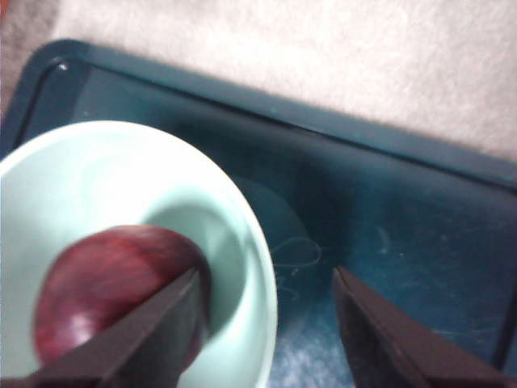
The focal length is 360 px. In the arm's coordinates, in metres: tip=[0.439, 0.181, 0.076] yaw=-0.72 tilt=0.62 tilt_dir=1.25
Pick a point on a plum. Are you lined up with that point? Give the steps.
Plum: pixel (113, 282)
Going straight down, the gripper lands at: (267, 280)
Error right in the image: about -0.043 m
Error up in the image: about -0.001 m
Image right, in the arm's axes = (cos(yaw), sin(yaw)) = (cos(-0.72), sin(-0.72)) = (0.752, -0.659)
Image up, in the arm's axes = (-sin(yaw), cos(yaw)) = (0.659, 0.752)
Move = error right * image right + error up * image up = -0.043 * (0.752, -0.659) + (-0.001) * (0.659, 0.752) = (-0.033, 0.028) m
New position = tip + move = (0.439, 0.181) + (-0.033, 0.028) = (0.406, 0.209) m
Length of the move = sqrt((-0.033)^2 + 0.028^2) = 0.043 m
Lined up (within 0.02 m)? 0.043 >= 0.02, so no
